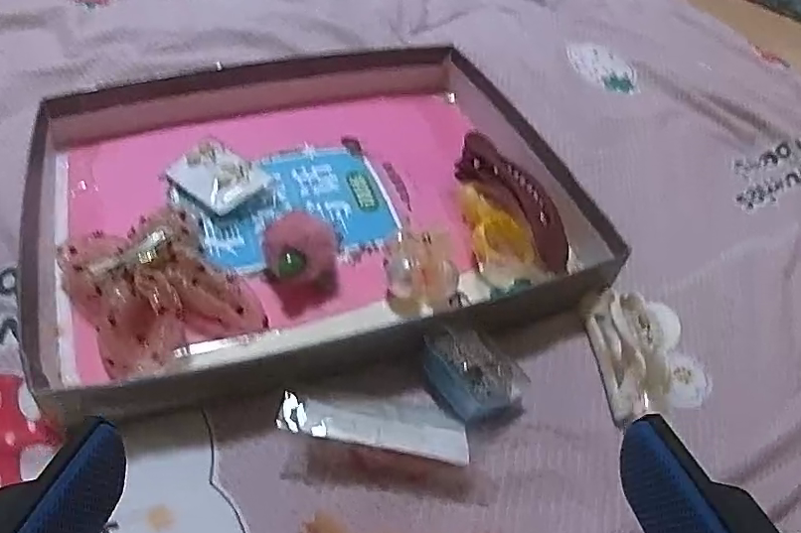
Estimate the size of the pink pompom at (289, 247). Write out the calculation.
Physical size ~ 3.7 cm
Opposite edges: (262, 247), (338, 247)
Apparent size = 338 - 262 = 76 px
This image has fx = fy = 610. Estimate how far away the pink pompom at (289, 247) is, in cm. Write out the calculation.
Depth = focal length * physical size / apparent size = 610 * 3.7 / 76 = 29.7 cm
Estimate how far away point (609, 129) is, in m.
0.439
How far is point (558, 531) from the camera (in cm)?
23.5
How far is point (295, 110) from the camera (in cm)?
42.3
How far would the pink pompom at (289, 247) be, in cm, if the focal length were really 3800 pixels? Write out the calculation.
Depth = focal length * physical size / apparent size = 3800 * 3.7 / 76 = 185.0 cm
